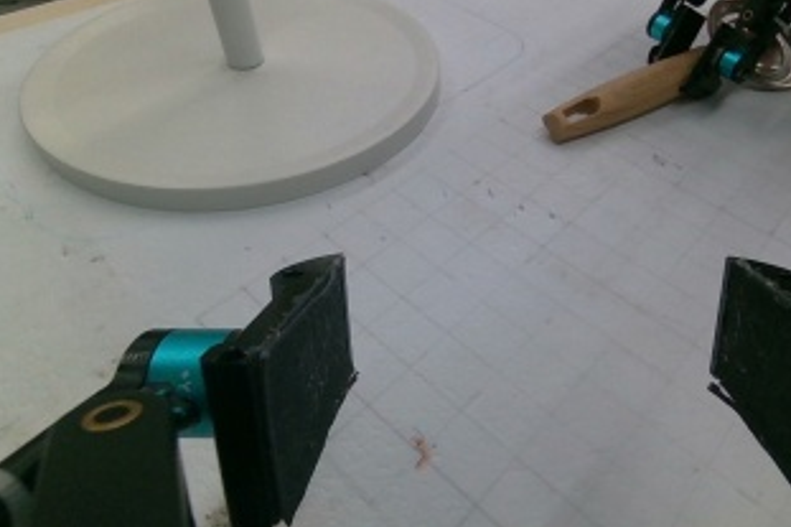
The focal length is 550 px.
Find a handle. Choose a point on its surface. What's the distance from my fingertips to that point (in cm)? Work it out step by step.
Where the fingertips would meet: at (525, 301), depth ≈ 11.4 cm
Handle: at (626, 95), depth ≈ 28.9 cm
Ahead = object depth − fingertip depth = 28.9 − 11.4 = 17.5 cm
Right of the fingertips ≈ 6.8 cm
Down from the fingertips ≈ -9.6 cm
Straight-line distance = √(ahead² + right² + down²) = √(17.5² + 6.8² + (-9.6)²) = 21.1 cm
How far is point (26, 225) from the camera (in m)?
0.226
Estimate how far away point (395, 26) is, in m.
0.332
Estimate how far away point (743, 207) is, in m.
0.259
